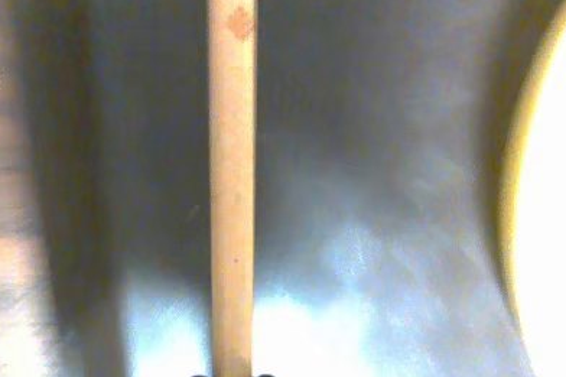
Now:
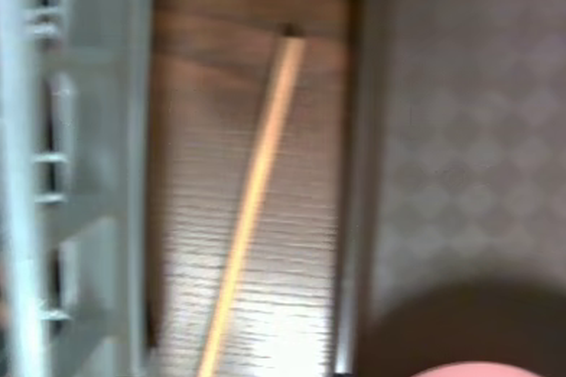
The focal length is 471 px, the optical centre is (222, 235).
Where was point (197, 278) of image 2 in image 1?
out of view
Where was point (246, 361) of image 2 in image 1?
out of view
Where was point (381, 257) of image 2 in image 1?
out of view
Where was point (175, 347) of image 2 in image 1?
out of view
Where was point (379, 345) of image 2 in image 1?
out of view
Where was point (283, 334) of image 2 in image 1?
out of view
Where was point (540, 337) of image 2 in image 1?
out of view
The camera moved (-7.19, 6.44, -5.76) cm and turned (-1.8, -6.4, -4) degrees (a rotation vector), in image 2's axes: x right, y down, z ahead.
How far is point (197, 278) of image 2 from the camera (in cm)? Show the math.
Same point in image 1: out of view, so can't triangulate
Estimated depth ≈ 20.4 cm
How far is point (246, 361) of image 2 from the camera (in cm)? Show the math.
Same point in image 1: out of view, so can't triangulate
Estimated depth ≈ 21.4 cm
